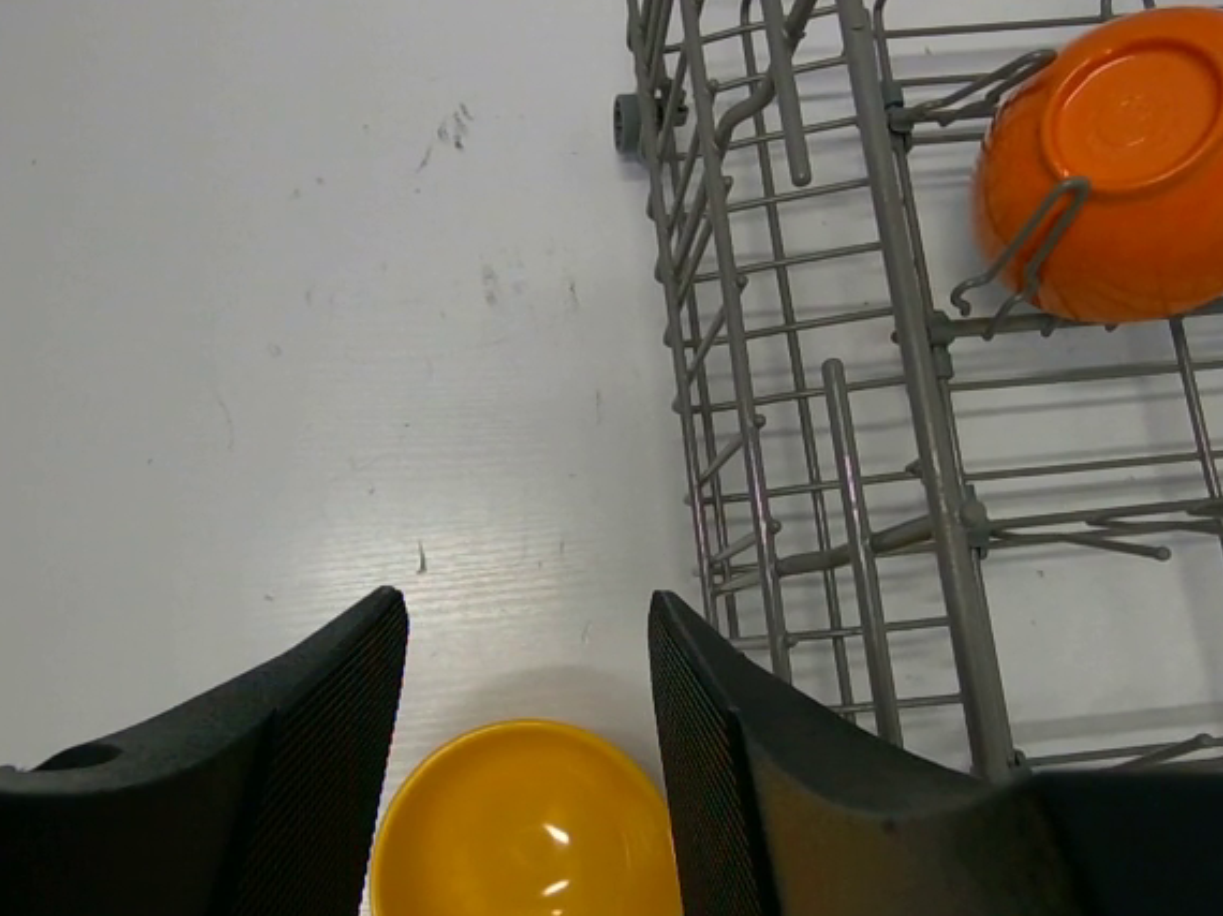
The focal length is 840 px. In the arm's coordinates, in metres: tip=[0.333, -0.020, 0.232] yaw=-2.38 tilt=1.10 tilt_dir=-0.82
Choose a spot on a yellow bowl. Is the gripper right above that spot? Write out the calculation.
Yellow bowl: pixel (524, 889)
Spot straight below the gripper: (537, 659)
Error right in the image ≈ -0.004 m
Error up in the image ≈ -0.091 m
Image right, in the arm's axes = (cos(yaw), sin(yaw)) = (cos(-2.38), sin(-2.38)) = (-0.724, -0.690)
Image up, in the arm's axes = (-sin(yaw), cos(yaw)) = (0.690, -0.724)
Move = error right * image right + error up * image up = -0.004 * (-0.724, -0.690) + (-0.091) * (0.690, -0.724) = (-0.060, 0.069) m
New position = tip + move = (0.333, -0.020) + (-0.060, 0.069) = (0.273, 0.049) m
Distance to move = sqrt((-0.060)^2 + 0.069^2) = 0.091 m
Lined up (within 0.02 m)? 0.091 >= 0.02, so no
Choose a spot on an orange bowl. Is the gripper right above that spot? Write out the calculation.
Orange bowl: pixel (1133, 110)
Spot straight below the gripper: (537, 659)
Error right in the image ≈ 0.202 m
Error up in the image ≈ 0.180 m
Image right, in the arm's axes = (cos(yaw), sin(yaw)) = (cos(-2.38), sin(-2.38)) = (-0.724, -0.690)
Image up, in the arm's axes = (-sin(yaw), cos(yaw)) = (0.690, -0.724)
Move = error right * image right + error up * image up = 0.202 * (-0.724, -0.690) + 0.180 * (0.690, -0.724) = (-0.022, -0.270) m
New position = tip + move = (0.333, -0.020) + (-0.022, -0.270) = (0.311, -0.290) m
Distance to move = sqrt((-0.022)^2 + (-0.270)^2) = 0.271 m
Lined up (within 0.02 m)? 0.271 >= 0.02, so no
